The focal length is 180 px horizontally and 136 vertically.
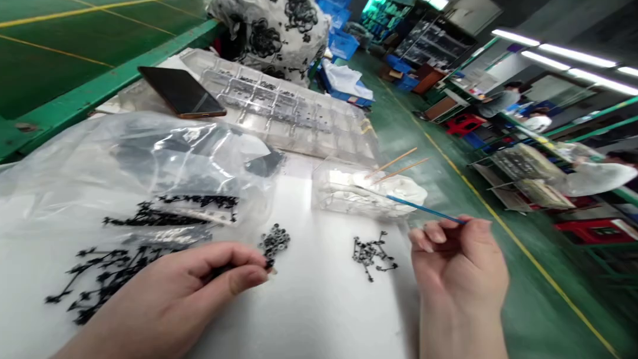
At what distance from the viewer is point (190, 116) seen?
0.847ft

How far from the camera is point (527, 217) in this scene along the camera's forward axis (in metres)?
3.765

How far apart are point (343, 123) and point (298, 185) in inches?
12.71

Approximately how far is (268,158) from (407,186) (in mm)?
285

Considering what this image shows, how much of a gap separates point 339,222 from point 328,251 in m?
0.070

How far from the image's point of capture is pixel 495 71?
13.430ft

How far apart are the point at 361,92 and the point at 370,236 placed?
1.525 metres

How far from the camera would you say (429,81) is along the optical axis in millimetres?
4242

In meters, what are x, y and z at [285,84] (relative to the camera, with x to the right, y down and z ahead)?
(-0.109, -0.404, 0.562)

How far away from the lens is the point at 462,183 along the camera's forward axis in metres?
3.019

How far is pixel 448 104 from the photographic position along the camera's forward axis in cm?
372.4

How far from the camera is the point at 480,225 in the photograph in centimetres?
21.9

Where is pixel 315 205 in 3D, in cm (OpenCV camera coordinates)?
(-0.8, 6.0, 32.5)

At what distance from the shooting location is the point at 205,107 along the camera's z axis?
0.291 meters

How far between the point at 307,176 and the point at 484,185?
13.476 ft

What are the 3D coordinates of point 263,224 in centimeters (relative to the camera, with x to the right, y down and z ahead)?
(-8.1, 8.5, 25.9)

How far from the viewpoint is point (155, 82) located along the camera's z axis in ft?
0.891
